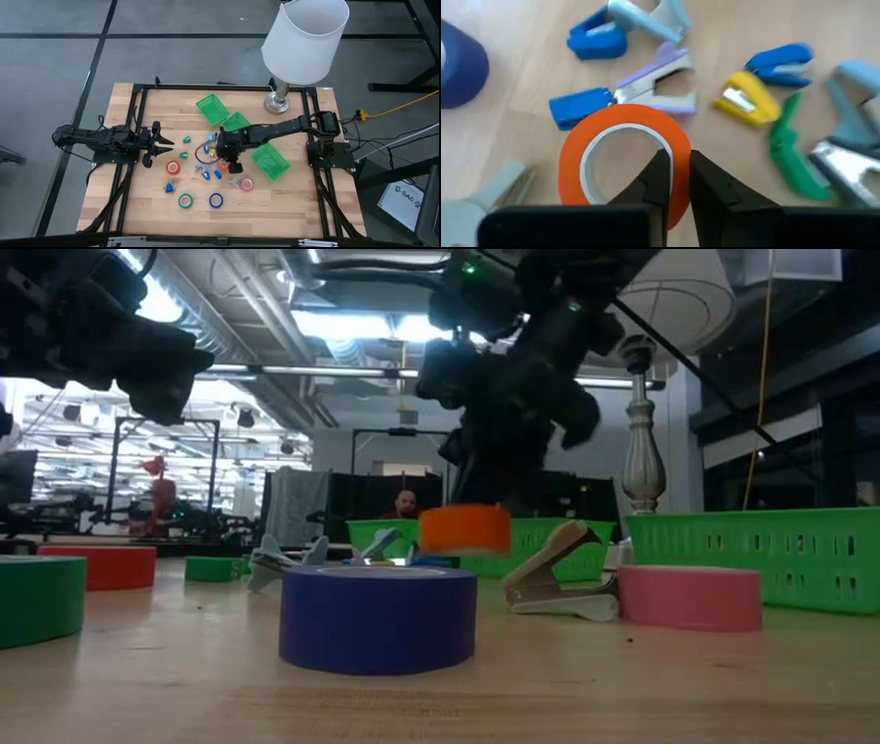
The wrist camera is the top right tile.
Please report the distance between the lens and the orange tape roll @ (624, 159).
approx. 152 millimetres
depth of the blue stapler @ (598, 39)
approx. 148 millimetres
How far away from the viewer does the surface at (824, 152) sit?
approx. 136 millimetres
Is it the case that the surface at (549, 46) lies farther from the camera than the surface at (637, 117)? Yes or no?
yes
